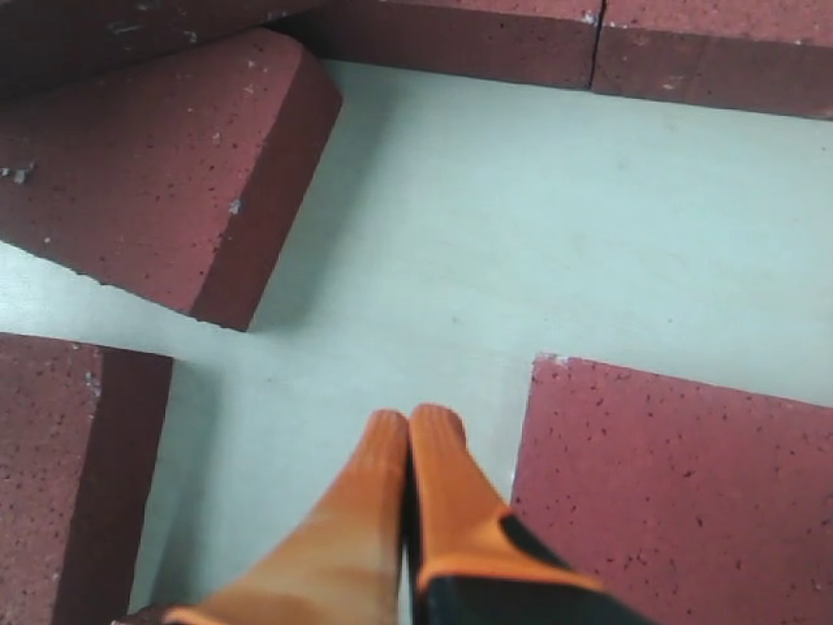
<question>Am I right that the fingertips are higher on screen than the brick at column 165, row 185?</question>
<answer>No.</answer>
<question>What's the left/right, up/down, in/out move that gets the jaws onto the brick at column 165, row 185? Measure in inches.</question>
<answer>3.8 inches left, 0.8 inches up and 6.1 inches forward.</answer>
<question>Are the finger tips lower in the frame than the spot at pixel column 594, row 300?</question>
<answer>Yes.</answer>
